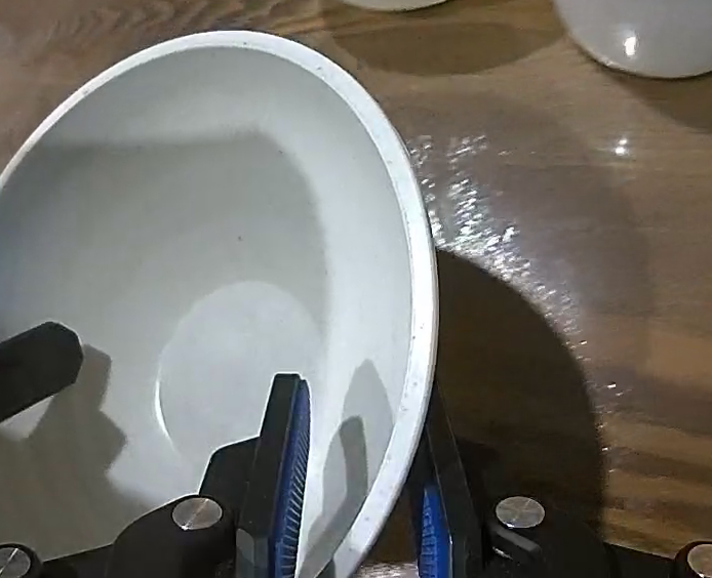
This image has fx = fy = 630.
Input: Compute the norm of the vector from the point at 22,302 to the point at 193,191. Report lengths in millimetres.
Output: Roughly 61 millimetres in a straight line.
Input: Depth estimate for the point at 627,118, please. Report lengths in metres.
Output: The point at 627,118 sits about 0.178 metres away.
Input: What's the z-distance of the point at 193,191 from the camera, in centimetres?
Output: That's 16.5 centimetres.
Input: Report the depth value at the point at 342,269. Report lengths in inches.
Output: Roughly 5.9 inches.
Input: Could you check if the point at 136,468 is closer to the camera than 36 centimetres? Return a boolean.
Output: true
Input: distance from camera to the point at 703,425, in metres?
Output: Roughly 0.144 metres.
